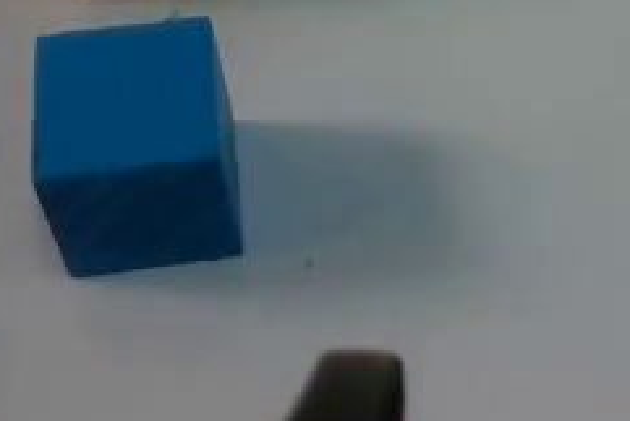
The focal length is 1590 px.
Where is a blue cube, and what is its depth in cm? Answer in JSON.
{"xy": [134, 132], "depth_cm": 41.5}
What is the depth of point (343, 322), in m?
0.437
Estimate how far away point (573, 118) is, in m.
0.482
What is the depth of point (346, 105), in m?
0.486
